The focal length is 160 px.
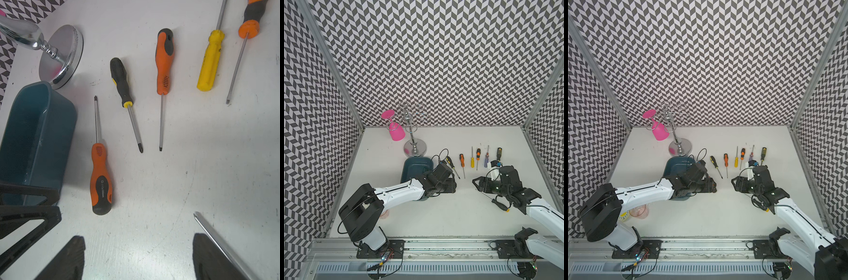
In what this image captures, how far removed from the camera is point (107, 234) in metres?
0.223

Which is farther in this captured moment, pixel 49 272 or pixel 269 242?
pixel 269 242

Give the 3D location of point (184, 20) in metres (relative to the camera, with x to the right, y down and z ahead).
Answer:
(0.061, -0.158, 0.242)

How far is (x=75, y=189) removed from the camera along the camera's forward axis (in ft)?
0.900

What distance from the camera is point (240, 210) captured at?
16.1 centimetres

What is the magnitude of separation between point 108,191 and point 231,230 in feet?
0.476

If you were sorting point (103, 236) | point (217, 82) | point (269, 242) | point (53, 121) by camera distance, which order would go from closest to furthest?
point (269, 242) → point (217, 82) → point (103, 236) → point (53, 121)

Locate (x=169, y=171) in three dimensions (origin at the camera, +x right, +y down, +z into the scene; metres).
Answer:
(0.036, 0.037, 0.202)

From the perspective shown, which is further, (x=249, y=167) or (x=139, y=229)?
(x=139, y=229)

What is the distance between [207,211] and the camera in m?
0.173

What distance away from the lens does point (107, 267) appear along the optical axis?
21.2cm

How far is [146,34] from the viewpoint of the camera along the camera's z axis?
0.272 meters

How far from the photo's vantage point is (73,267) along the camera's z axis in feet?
0.239

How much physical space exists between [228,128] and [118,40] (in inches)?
9.47

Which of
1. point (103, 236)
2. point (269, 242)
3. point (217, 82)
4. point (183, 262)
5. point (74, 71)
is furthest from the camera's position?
point (74, 71)

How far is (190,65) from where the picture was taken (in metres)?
0.221

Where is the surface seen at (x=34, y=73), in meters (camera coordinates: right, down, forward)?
(-0.307, -0.179, 0.456)

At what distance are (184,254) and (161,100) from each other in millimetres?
171

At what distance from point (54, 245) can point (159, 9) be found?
16.16 inches

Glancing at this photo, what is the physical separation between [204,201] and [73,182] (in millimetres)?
214

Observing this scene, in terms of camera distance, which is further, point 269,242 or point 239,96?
point 239,96

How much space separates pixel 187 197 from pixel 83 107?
23.7 cm

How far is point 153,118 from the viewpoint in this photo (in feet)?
0.753
